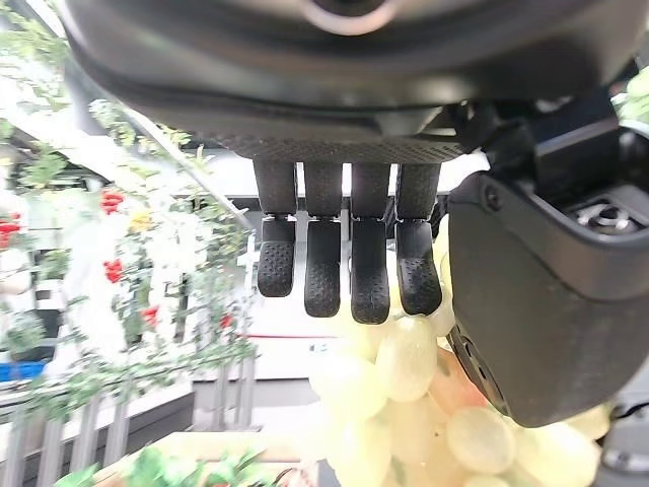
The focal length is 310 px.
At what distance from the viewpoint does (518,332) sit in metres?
0.069

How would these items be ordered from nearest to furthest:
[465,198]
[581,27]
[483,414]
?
[581,27], [465,198], [483,414]

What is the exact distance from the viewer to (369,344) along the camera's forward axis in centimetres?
12.6

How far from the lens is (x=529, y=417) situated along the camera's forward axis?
0.078 m

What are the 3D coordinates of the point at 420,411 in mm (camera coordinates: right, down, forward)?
(30, 59, 117)

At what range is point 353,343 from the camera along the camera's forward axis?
0.129 metres

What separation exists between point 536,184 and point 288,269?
0.093 metres

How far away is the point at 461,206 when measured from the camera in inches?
2.92

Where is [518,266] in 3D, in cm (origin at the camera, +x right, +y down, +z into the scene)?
(3.6, 0.2, 6.2)

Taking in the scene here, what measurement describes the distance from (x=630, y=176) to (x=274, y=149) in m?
0.077

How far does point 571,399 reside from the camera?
65 mm

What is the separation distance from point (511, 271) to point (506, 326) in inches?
0.62

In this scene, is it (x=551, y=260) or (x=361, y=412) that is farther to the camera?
(x=361, y=412)

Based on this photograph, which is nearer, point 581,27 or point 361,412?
point 581,27

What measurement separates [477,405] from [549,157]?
0.316 feet

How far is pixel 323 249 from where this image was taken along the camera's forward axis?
134mm

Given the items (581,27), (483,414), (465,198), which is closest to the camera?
(581,27)

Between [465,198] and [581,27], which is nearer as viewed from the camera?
[581,27]

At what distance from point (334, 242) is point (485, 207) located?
0.077 m

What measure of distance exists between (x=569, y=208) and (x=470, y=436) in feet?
0.309

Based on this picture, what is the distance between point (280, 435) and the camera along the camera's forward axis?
82.0cm

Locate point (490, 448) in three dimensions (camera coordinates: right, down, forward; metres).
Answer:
(0.053, 0.069, 0.111)

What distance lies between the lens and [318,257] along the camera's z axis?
13.3 centimetres
